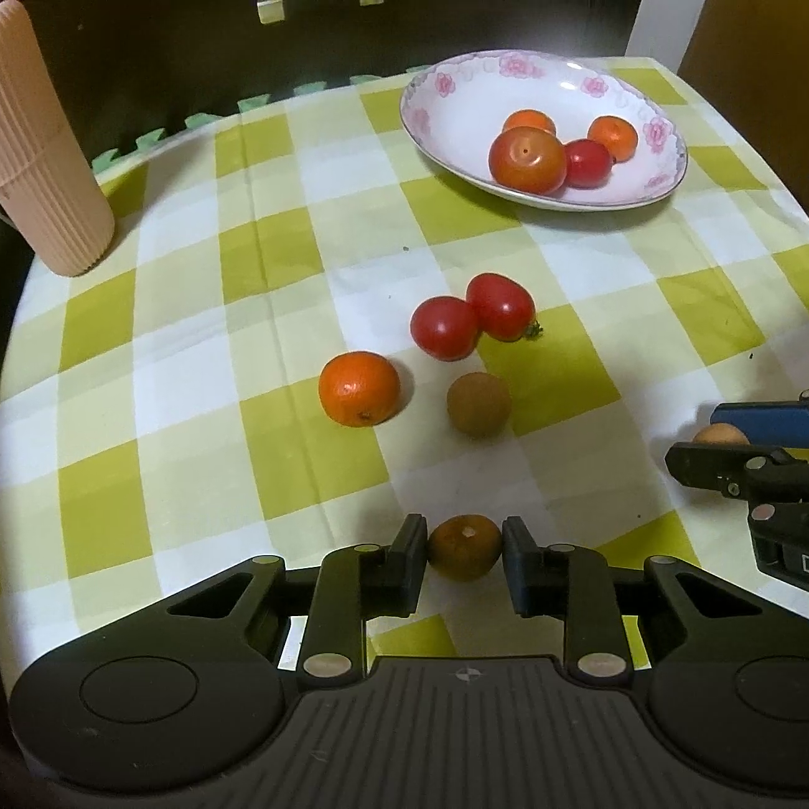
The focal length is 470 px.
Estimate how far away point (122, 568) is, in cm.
15.5
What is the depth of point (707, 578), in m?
0.083
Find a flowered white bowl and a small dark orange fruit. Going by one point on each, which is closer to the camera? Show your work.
Flowered white bowl: at (443, 118), depth: about 25.6 cm
Small dark orange fruit: at (465, 548), depth: about 14.0 cm
Compare the depths: 14.0 < 25.6
Closer: small dark orange fruit
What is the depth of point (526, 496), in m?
0.189
